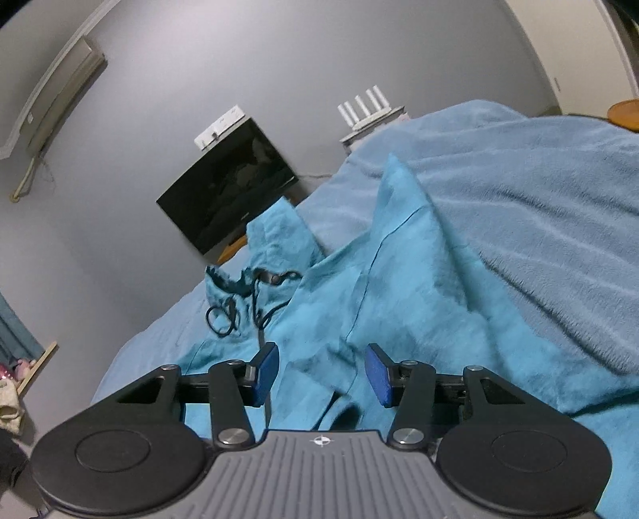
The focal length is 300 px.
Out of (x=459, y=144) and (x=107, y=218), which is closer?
(x=459, y=144)

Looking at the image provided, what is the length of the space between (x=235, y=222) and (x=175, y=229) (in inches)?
21.67

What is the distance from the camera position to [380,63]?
162.0 cm

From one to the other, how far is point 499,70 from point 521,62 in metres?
0.320

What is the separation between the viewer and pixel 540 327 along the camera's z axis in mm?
157

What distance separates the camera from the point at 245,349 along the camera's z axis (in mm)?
397

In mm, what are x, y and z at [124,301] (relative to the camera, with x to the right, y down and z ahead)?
(-1795, 189, 2189)

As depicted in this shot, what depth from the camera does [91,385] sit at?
1.628 m

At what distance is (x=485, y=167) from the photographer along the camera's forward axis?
29.9 cm

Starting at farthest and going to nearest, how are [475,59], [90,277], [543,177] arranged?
1. [90,277]
2. [475,59]
3. [543,177]

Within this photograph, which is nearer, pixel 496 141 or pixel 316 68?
pixel 496 141

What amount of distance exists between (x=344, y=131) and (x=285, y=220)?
62.62 inches

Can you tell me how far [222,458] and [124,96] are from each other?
255.6cm

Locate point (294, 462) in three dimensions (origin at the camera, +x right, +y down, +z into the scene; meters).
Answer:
(-0.007, 0.038, 0.053)

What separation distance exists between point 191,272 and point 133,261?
543 millimetres

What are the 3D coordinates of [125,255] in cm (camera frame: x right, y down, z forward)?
(-166.4, -20.7, 203.4)

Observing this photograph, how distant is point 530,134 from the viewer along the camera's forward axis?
0.265m

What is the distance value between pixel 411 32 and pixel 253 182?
63.32 inches

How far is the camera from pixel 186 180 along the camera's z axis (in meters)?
1.695

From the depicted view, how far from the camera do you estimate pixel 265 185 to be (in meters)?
1.802

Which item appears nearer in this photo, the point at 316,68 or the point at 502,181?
the point at 502,181

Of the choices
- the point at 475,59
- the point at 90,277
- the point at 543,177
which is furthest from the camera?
the point at 90,277

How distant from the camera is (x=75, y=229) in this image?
187.4cm
